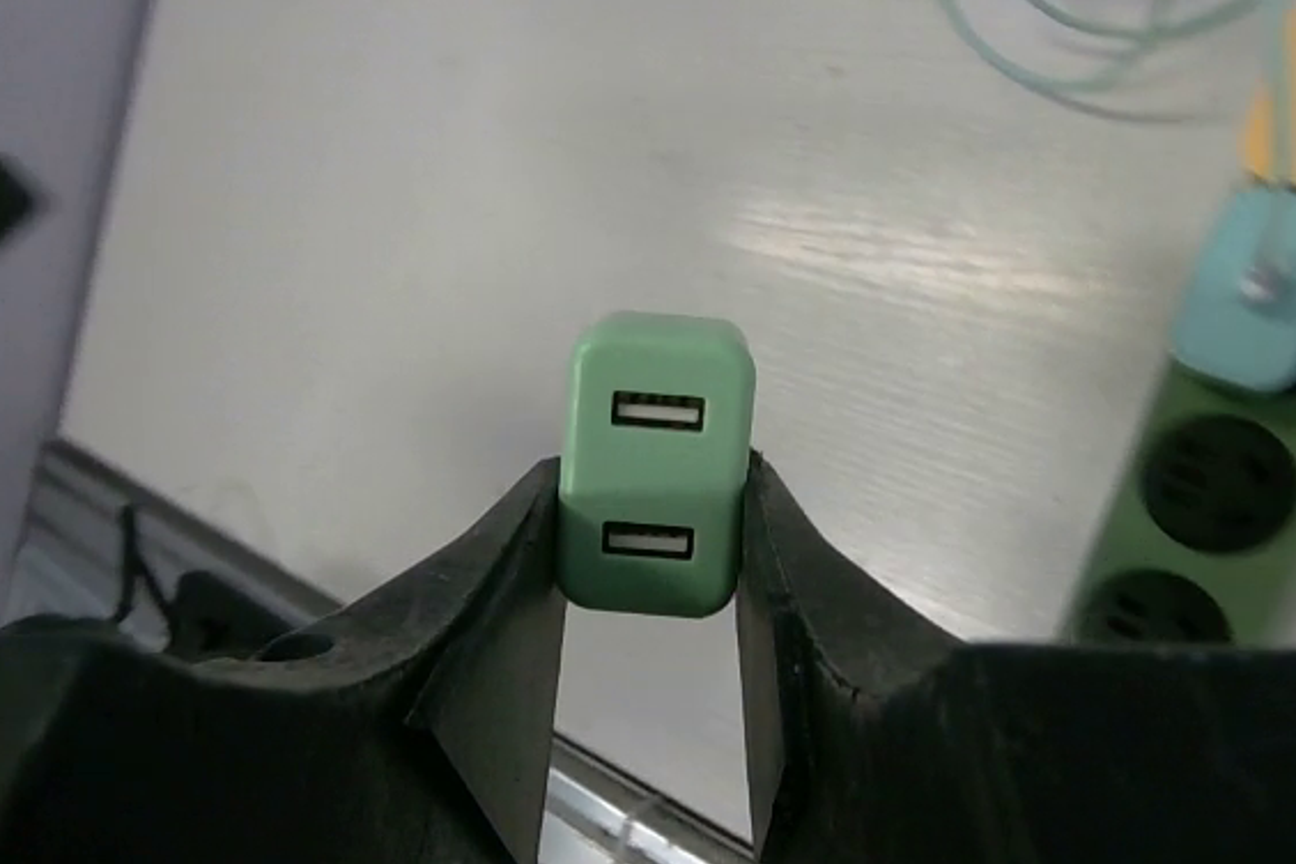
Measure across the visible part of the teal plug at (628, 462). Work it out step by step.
Real size ~ 2.5 cm
Opposite edges: (564, 456), (745, 473)
Apparent size = sqrt((745 - 564)**2 + (473 - 456)**2) = 182 px
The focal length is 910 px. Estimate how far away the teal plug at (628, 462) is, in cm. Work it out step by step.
Distance from the camera = focal length * real size / apparent size = 910 * 2.5 / 182 = 12.5 cm
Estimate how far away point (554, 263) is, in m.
0.397
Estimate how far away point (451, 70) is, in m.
0.443
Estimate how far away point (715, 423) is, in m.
0.122
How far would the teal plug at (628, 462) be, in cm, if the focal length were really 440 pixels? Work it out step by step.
Distance from the camera = focal length * real size / apparent size = 440 * 2.5 / 182 = 6.0 cm
